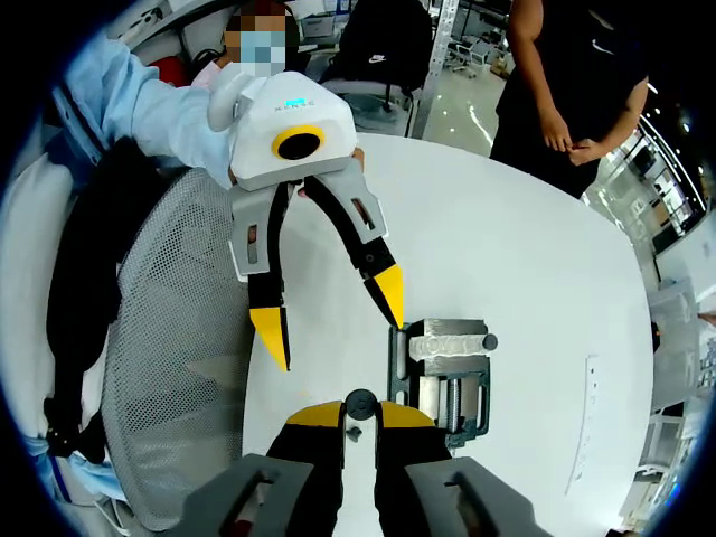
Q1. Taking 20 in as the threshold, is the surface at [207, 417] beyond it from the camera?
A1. no

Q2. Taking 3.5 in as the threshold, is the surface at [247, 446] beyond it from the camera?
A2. yes

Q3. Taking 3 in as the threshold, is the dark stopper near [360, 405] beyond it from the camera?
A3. yes

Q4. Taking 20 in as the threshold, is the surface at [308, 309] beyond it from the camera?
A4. no

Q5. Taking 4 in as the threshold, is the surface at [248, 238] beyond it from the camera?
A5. yes

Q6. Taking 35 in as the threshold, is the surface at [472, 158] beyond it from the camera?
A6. no

